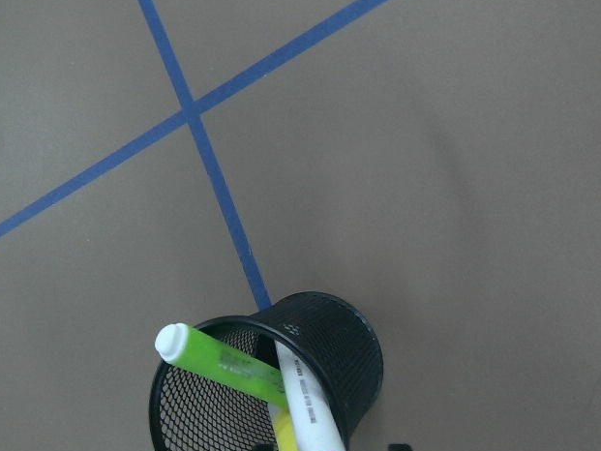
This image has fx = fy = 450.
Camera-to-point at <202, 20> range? ~29.9 centimeters.
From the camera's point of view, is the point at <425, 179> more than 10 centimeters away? Yes.
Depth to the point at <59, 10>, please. ~34.4 centimeters.
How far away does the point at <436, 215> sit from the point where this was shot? ~24.8 centimeters.
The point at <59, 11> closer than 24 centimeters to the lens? No.
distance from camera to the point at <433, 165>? ~24.9 centimeters.
